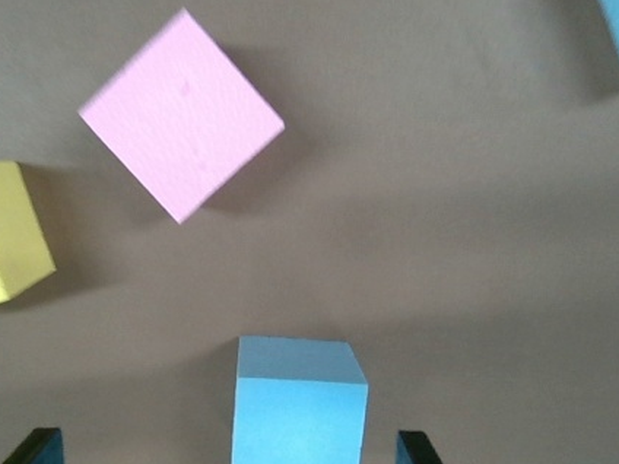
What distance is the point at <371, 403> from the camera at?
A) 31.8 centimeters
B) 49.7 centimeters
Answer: A
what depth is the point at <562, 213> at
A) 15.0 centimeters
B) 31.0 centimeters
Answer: B
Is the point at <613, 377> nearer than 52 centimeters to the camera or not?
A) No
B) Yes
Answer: B
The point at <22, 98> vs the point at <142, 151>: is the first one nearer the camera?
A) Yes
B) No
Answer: B
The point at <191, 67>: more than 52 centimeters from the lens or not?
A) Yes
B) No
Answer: B
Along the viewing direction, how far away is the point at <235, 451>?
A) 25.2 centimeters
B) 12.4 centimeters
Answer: A
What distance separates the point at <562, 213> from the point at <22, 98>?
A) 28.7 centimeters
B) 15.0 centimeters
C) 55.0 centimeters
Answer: A
